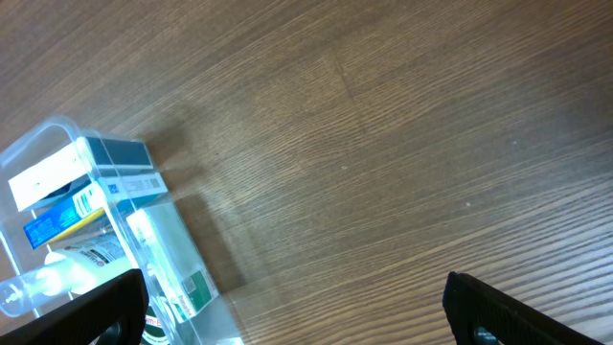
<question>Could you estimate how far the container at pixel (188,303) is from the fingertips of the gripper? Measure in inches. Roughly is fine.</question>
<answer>10 in.</answer>
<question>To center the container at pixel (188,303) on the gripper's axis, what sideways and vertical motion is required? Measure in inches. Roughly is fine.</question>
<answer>Left 4 in, down 7 in.</answer>
